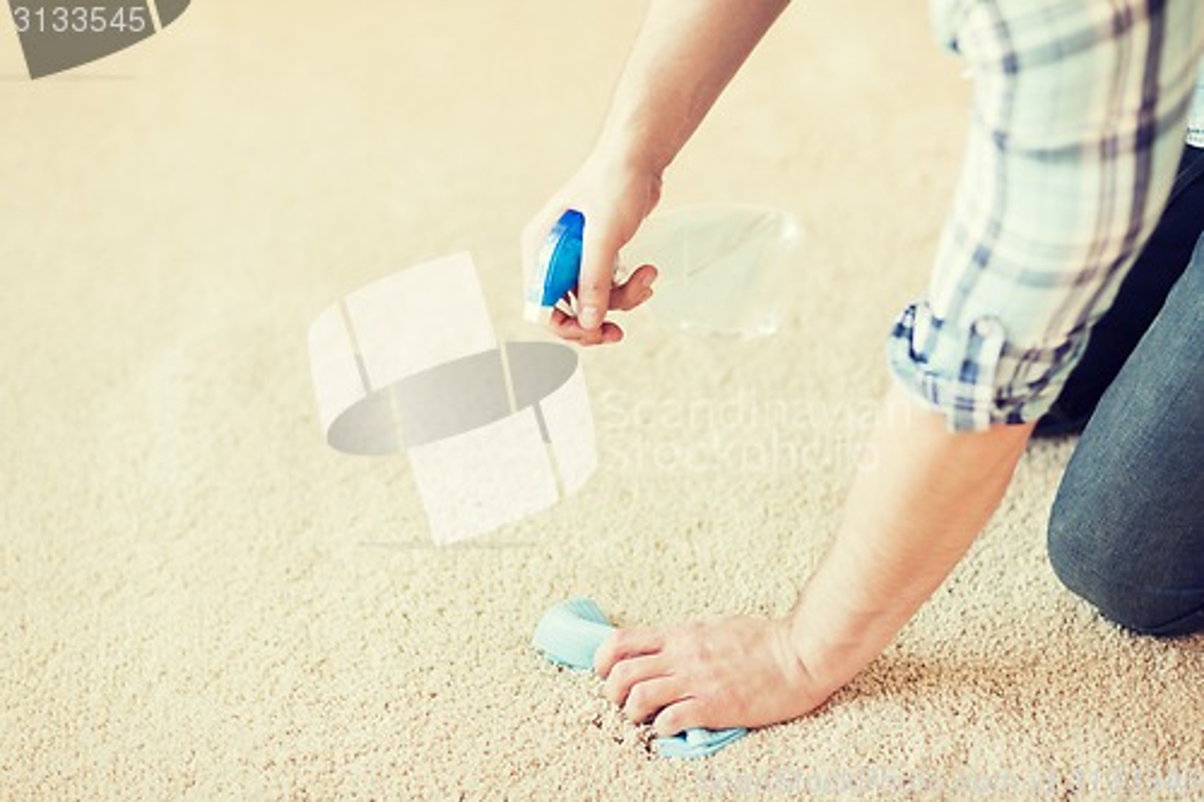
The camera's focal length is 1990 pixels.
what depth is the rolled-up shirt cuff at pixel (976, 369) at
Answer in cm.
Estimated at 120.2 centimetres.

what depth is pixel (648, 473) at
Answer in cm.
Estimated at 167.9 centimetres.

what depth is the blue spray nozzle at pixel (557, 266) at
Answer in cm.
Estimated at 137.0 centimetres.

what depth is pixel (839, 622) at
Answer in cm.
Estimated at 141.2 centimetres.

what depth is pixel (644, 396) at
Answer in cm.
Estimated at 175.3 centimetres.

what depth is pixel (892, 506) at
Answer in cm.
Estimated at 130.5 centimetres.

